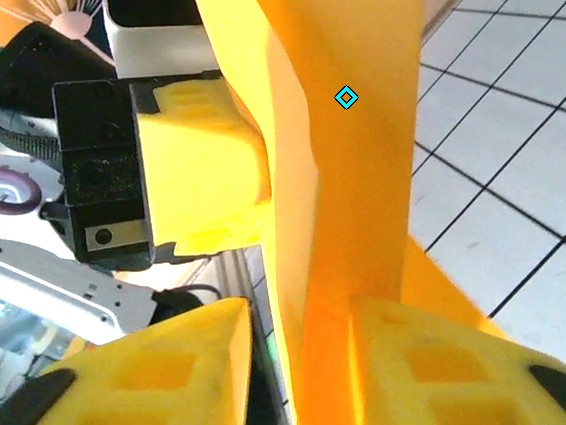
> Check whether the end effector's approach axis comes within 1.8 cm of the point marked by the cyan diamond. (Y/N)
N.
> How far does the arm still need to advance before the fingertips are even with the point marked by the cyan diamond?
Roughly 0.8 cm.
